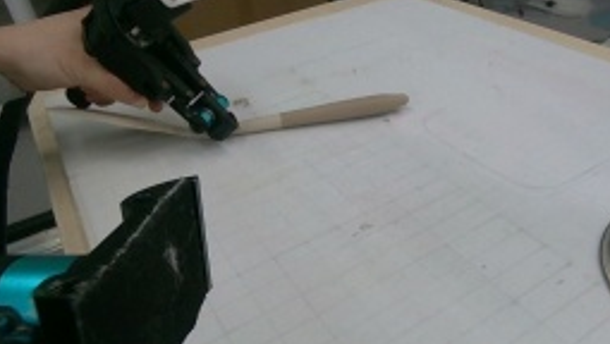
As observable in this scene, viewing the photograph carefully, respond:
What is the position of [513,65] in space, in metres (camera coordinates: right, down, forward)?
(0.218, -0.112, 0.526)

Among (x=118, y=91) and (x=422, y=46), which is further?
(x=422, y=46)

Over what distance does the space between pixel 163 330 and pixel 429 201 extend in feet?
0.992

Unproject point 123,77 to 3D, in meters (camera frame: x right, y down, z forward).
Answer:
(-0.141, -0.074, 0.425)

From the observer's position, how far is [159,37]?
0.431 meters

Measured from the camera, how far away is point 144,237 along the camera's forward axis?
0.076 m

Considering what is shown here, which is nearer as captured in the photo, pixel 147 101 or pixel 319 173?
pixel 319 173

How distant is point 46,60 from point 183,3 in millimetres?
121

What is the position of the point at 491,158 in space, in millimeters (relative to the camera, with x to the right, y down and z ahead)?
(146, -10, 395)

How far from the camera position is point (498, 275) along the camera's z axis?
0.969 feet

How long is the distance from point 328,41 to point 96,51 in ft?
1.011

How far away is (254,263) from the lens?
0.338 m

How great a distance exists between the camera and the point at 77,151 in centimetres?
50.1

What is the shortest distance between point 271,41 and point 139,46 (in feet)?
0.910

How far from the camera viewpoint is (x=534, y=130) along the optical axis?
16.55 inches

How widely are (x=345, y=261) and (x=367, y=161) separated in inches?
4.48

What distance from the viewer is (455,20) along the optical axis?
0.659 metres

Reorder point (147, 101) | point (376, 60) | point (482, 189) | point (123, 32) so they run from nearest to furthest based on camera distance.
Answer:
point (482, 189) < point (123, 32) < point (147, 101) < point (376, 60)

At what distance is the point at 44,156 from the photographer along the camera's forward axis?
50.3 centimetres

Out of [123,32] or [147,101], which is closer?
[123,32]

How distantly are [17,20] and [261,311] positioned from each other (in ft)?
7.814

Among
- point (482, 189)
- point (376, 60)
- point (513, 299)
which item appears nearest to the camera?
point (513, 299)

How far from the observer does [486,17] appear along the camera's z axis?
0.661 meters
